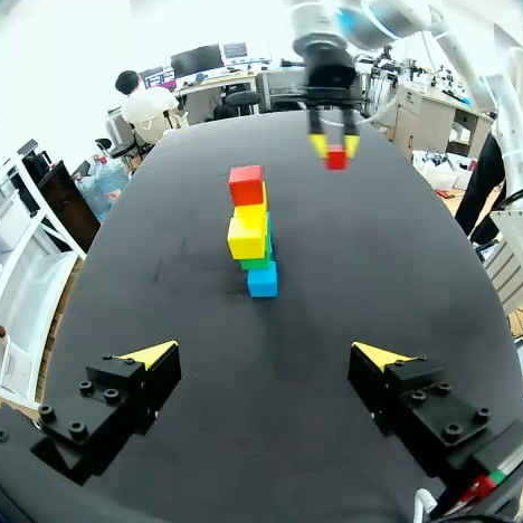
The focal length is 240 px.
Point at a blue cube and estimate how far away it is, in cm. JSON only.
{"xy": [260, 279], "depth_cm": 24.9}
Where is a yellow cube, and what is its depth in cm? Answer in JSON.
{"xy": [246, 240], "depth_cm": 21.0}
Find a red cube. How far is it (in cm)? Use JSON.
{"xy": [246, 179], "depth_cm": 21.4}
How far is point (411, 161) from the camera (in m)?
1.601
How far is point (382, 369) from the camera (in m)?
0.075
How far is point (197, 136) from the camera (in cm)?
62.7
